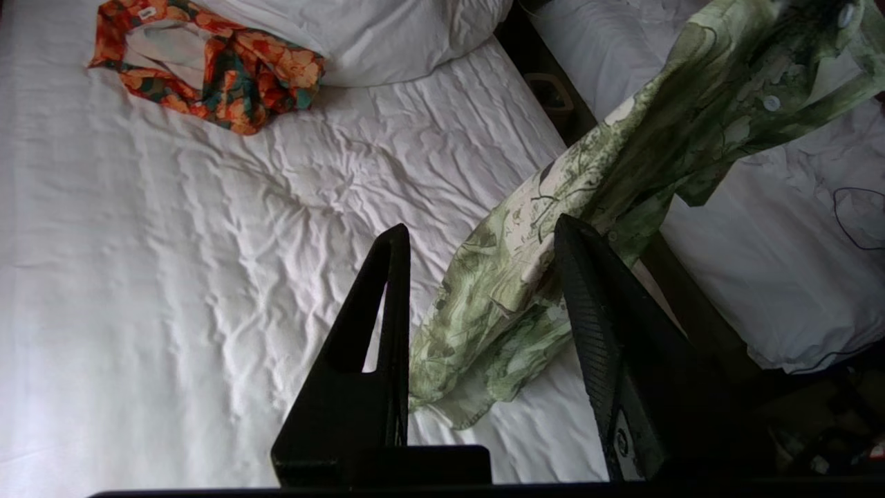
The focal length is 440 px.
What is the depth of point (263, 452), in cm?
61.9
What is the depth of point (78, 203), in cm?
74.6
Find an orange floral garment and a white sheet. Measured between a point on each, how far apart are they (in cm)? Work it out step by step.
Orange floral garment: pixel (263, 75), depth: about 89.5 cm
White sheet: pixel (189, 230), depth: about 77.4 cm
Gap in the image plane: about 33.3 cm
Depth gap = 89.5 - 77.4 = 12.1 cm
Distance = sqrt(gap in the image plane^2 + depth gap^2) = sqrt(33.3^2 + 12.1^2) = 35.4 cm
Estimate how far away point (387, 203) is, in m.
0.909
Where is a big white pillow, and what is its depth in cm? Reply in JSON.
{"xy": [382, 40], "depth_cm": 101.7}
